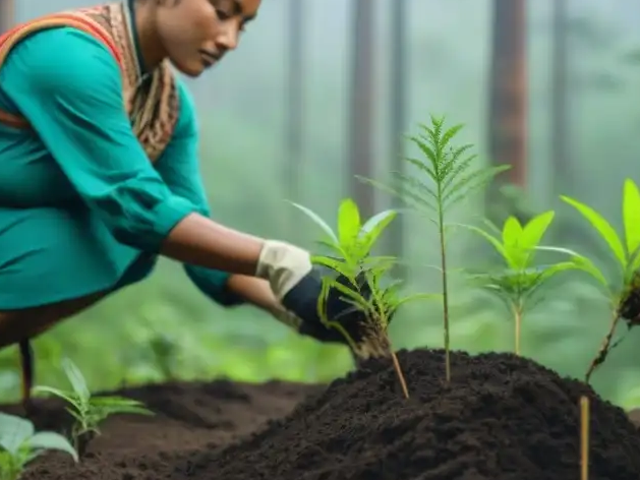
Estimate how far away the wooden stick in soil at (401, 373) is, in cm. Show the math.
Opposite edges: (390, 348), (408, 399)
Actual size ≈ 8.9 cm
Size in the image = √((408 − 390)² + (399 − 348)²) = 54 px
Focal length ≈ 1010 px
Depth = focal length × actual size / size in the image = 1010 × 8.9 / 54 = 166.5 cm
